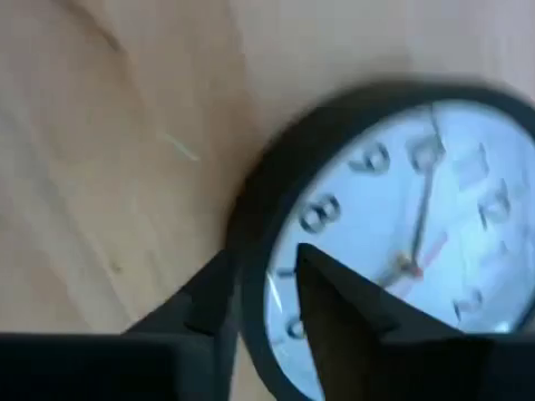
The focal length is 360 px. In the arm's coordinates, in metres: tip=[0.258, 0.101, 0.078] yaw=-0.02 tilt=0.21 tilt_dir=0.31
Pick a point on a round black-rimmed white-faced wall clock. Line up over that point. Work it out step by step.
Round black-rimmed white-faced wall clock: at (424, 212)
Going straight down, the gripper lands at: (227, 186)
Offset right in the picture ≈ 0.104 m
Offset up in the picture ≈ -0.013 m
Picture right, in the arm's axes = (cos(yaw), sin(yaw)) = (cos(-0.02), sin(-0.02)) = (1.000, -0.020)
Picture up, in the arm's axes = (-sin(yaw), cos(yaw)) = (0.020, 1.000)
Move = offset right × picture right + offset up × picture up = 0.104 × (1.000, -0.020) + (-0.013) × (0.020, 1.000) = (0.104, -0.015) m
Goal = tip + move = (0.258, 0.101) + (0.104, -0.015) = (0.362, 0.086) m
Distance to move = √(0.104² + (-0.015)²) = 0.105 m
Already lined up (within 0.02 m)? 0.105 ≥ 0.02, so no
